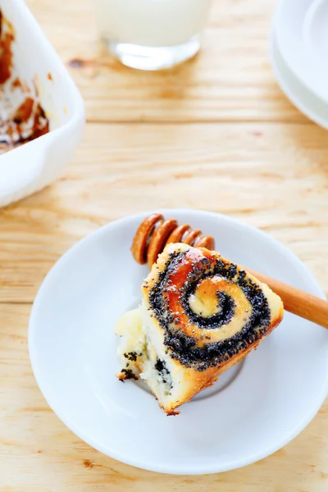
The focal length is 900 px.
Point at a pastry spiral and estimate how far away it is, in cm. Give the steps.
Pixel: (194, 322)
Endpoints: (125, 378), (243, 270)
Apparent size = sqrt((243 - 125)^2 + (378 - 270)^2) = 160 px
Real size ≈ 7.6 cm
Depth = focal length * real size / apparent size = 900 * 7.6 / 160 = 42.8 cm
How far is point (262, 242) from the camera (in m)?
0.48
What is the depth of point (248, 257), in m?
0.49
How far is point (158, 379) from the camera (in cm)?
43.7
